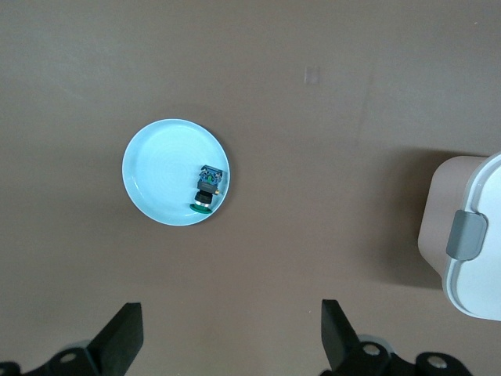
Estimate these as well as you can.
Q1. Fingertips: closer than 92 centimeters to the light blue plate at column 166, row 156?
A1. Yes.

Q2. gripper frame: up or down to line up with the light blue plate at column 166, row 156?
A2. Up.

